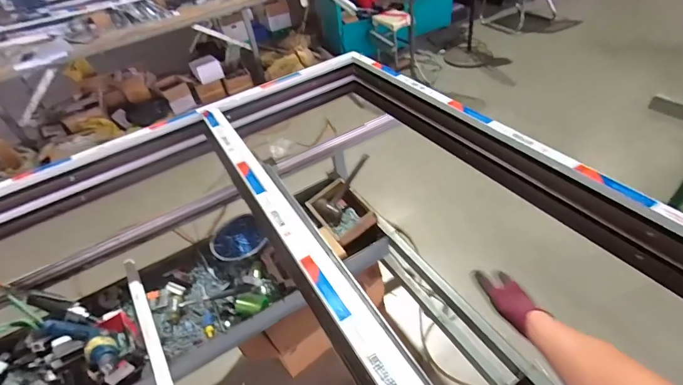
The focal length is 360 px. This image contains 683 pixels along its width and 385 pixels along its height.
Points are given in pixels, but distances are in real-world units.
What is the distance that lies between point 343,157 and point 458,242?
1.917 feet

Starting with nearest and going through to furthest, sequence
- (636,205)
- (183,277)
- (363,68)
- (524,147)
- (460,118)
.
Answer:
(636,205), (524,147), (460,118), (183,277), (363,68)

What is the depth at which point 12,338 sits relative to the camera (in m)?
1.16

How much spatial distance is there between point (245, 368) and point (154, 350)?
0.51 m

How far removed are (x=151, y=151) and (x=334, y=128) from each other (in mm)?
1575

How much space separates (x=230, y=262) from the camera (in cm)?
123.5

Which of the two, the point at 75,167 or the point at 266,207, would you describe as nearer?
the point at 266,207

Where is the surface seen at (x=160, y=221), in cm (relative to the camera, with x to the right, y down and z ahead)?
(-65.4, 10.3, 128.7)

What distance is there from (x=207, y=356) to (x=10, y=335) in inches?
27.78

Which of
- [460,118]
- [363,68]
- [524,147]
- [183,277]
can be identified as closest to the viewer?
[524,147]

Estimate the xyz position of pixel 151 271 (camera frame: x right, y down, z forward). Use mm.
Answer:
(-648, 270, 1216)

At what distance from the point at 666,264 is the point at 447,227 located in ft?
1.91

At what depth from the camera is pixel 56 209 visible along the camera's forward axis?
107.5 centimetres

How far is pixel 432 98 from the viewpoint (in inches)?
41.33

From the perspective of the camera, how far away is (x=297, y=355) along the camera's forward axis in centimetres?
146.8

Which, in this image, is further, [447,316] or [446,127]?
[447,316]

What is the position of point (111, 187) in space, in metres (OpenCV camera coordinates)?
(-0.729, -0.017, 1.129)

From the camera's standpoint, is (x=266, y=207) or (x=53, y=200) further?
(x=53, y=200)

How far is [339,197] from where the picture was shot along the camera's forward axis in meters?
1.29

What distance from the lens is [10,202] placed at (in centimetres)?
101.8

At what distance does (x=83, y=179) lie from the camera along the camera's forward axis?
1091 mm

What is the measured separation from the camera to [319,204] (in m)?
1.30

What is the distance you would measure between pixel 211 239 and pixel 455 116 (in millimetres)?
907
